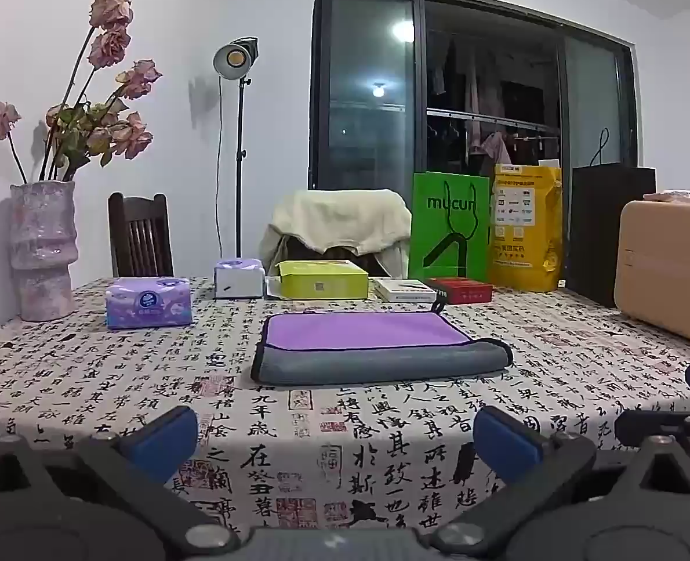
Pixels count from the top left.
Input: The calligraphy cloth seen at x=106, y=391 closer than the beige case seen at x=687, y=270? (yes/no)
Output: yes
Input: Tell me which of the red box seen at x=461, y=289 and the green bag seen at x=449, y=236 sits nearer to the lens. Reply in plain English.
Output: I'd say the red box.
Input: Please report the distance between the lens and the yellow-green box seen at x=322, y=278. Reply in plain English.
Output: Roughly 85.9 cm.
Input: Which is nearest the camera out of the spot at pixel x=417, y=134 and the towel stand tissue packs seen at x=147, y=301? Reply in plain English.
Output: The towel stand tissue packs seen at x=147, y=301, I think.
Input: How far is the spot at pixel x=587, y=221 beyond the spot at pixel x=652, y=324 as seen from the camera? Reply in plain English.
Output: The spot at pixel x=587, y=221 is farther by 29.6 cm.
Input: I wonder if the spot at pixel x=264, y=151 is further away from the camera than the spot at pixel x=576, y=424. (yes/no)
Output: yes
